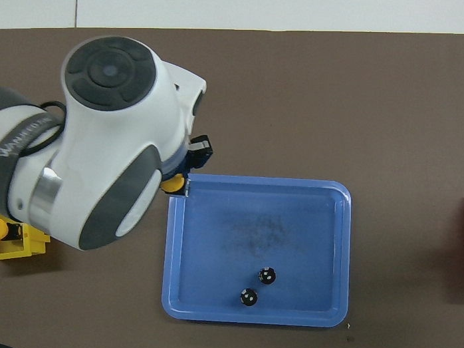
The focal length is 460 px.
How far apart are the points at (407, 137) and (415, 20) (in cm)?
24.2
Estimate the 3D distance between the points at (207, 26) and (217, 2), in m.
0.057
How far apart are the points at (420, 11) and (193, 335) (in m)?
0.770
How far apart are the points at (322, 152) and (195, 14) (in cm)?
37.7
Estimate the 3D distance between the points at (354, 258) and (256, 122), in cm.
32.0
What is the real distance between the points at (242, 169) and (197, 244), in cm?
16.7
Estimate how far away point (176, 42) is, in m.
0.890
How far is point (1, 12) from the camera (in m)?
0.914
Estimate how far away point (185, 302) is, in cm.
83.9
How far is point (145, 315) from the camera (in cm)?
84.0
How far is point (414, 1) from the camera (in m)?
0.912
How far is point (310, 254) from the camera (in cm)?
84.7
